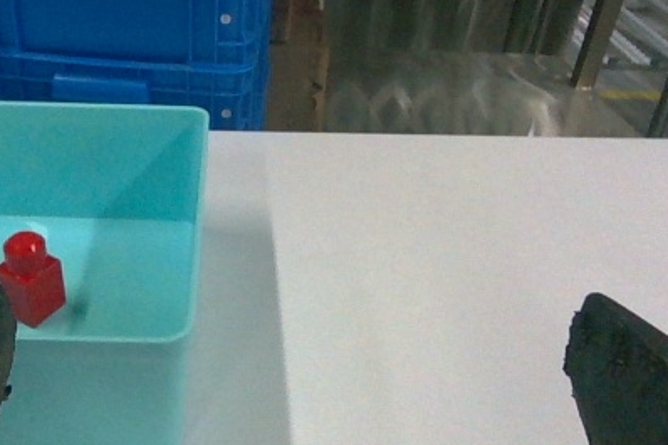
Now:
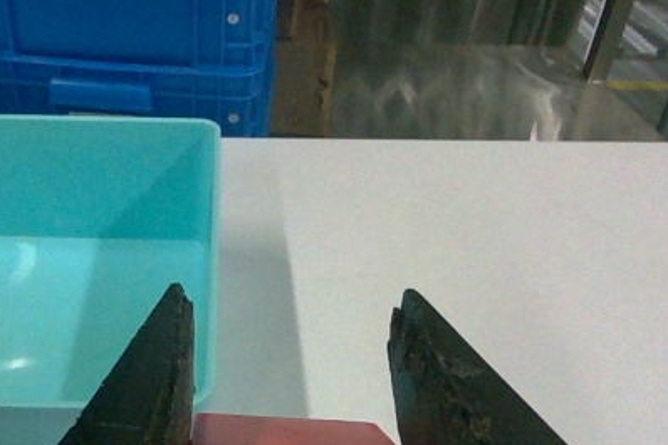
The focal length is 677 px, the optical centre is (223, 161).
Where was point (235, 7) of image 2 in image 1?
[228, 8]
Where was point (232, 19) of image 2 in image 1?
[225, 19]
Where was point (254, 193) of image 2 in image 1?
[243, 181]
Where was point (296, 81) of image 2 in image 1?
[290, 84]
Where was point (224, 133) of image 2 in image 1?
[214, 124]
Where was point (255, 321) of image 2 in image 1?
[240, 292]
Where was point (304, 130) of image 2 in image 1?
[298, 131]
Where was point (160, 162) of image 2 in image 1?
[154, 146]
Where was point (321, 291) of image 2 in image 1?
[302, 267]
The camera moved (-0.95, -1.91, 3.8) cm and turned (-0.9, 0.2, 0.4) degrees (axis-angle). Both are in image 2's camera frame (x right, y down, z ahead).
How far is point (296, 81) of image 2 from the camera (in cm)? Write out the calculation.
In image 1: (290, 84)
Lens distortion: small
Corrected for the turn = (290, 84) rotated by (0.9, -0.2, -0.4) degrees = (287, 73)
Parallax in x = 287 − 296 = -9 px, too small to triangulate
Depth by eye ≈ 109.1 cm
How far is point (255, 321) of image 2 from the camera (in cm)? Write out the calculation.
In image 1: (240, 292)
Lens distortion: small
Corrected for the turn = (240, 292) rotated by (0.9, -0.2, -0.4) degrees = (238, 281)
Parallax in y = 281 − 321 = -40 px
Pixels from centre = 281 − 161 = 120 px
Depth = (focal length × move down − pixels from centre × move ahead) / parallax = (677 × (-1.91) − 120 × 3.8) / (-40) = (-1293.07 − 456) / (-40) = -1749.07 / (-40) = 43.7 cm
